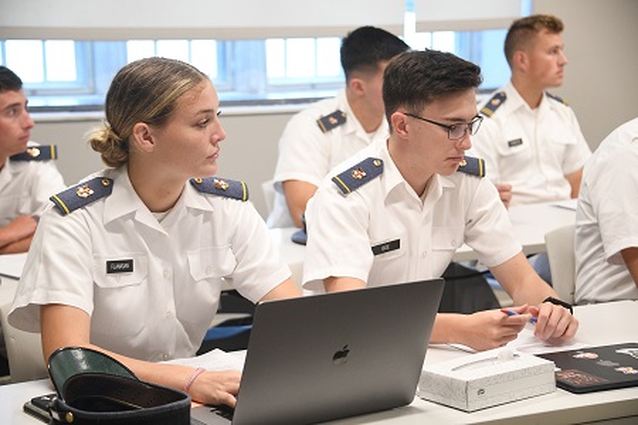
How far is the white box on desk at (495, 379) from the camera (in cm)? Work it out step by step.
Edges: (418, 396), (553, 363)
Actual size ≈ 27.8 cm
Apparent size = √((553 − 418)² + (396 − 363)²) = 139 px
Focal length ≈ 1070 px
Depth = focal length × actual size ÷ apparent size = 1070 × 27.8 ÷ 139 = 214.0 cm
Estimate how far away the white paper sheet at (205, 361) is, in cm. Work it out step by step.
Edges: (163, 362), (243, 366)
Actual size ≈ 17.5 cm
Apparent size = √((243 − 163)² + (366 − 362)²) = 80 px
Depth = focal length × actual size ÷ apparent size = 1070 × 17.5 ÷ 80 = 234.1 cm
